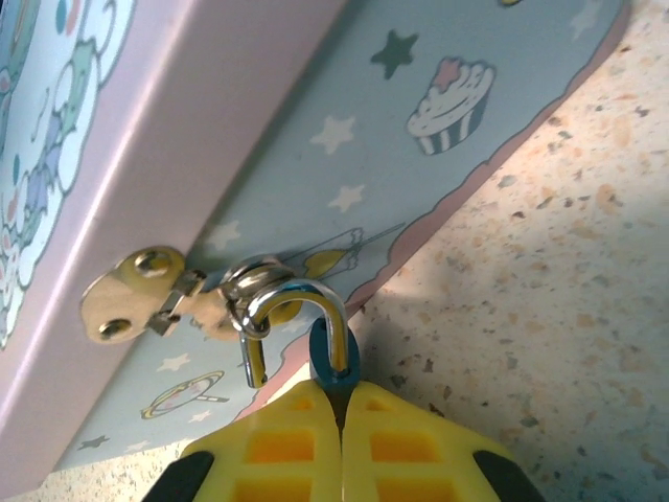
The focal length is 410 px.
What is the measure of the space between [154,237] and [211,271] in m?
0.014

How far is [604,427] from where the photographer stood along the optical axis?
0.073 m

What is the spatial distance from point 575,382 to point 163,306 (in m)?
0.077

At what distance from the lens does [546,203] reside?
84 mm

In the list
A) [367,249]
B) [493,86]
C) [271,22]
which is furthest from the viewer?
[367,249]

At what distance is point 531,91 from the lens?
7.6cm

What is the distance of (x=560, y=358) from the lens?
7.9 cm

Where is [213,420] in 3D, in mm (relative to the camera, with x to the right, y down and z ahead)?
(-39, 53, 131)

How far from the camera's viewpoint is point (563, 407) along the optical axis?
0.078m

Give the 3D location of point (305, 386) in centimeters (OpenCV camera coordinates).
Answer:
(-0.7, 2.8, 8.8)

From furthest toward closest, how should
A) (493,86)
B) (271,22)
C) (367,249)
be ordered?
1. (367,249)
2. (493,86)
3. (271,22)

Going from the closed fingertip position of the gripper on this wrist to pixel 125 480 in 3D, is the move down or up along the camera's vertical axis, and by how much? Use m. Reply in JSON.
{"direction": "down", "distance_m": 0.079}

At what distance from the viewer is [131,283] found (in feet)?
0.206

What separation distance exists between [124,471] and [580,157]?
0.238m

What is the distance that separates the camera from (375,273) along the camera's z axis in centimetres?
10.2

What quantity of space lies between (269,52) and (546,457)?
0.086 metres

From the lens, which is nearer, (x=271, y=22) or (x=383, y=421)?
(x=271, y=22)

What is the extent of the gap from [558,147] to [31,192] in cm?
10.2

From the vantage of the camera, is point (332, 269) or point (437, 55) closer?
point (437, 55)

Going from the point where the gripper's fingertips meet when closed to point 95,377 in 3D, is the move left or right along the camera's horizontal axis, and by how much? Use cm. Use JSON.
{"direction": "left", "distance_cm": 4.7}

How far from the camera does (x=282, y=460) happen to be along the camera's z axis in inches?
2.85

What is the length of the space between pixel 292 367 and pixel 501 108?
0.090 metres

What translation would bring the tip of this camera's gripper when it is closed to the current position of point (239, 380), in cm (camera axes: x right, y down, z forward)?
(-2.8, 0.0, 2.1)

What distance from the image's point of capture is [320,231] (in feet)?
0.256

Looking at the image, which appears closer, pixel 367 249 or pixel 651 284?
pixel 651 284

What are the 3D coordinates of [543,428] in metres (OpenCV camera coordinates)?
(0.041, 0.034, 0.080)

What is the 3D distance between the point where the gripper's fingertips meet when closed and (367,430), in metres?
0.023
